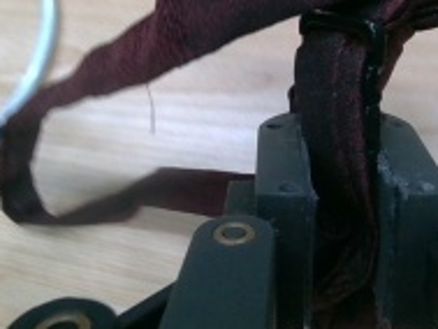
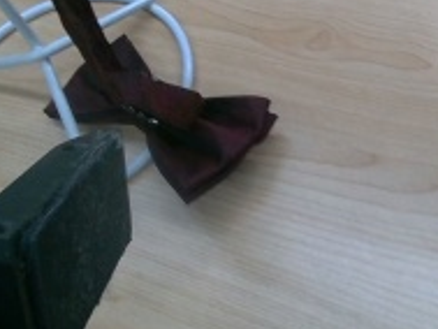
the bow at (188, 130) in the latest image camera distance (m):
0.21
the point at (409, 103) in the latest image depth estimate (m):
0.23
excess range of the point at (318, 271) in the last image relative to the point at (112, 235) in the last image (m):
0.11
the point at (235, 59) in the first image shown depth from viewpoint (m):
0.20
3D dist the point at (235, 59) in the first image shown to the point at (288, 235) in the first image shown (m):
0.14
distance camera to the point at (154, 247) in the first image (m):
0.19
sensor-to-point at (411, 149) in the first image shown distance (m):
0.09
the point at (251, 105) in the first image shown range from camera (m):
0.20
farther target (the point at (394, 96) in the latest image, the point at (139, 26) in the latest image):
point at (139, 26) in the latest image
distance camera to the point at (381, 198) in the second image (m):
0.21
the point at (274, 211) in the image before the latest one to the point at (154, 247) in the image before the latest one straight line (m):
0.12
